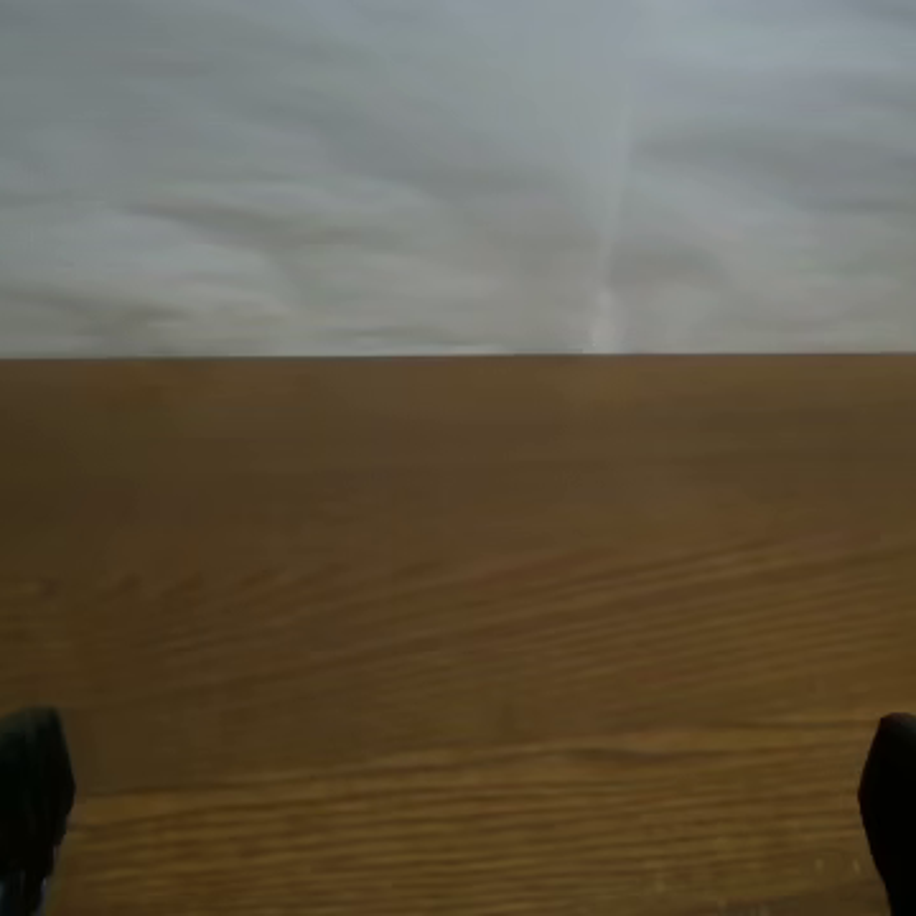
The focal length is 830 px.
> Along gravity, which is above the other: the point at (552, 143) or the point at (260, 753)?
The point at (552, 143) is higher.
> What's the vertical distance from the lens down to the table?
The camera is at 25.4 centimetres.
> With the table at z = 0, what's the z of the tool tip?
The tips are 17.6 centimetres up.
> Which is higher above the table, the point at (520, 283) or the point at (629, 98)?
The point at (629, 98) is higher.
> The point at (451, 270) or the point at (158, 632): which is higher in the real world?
It's the point at (451, 270).
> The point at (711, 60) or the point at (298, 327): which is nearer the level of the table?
The point at (298, 327) is lower.
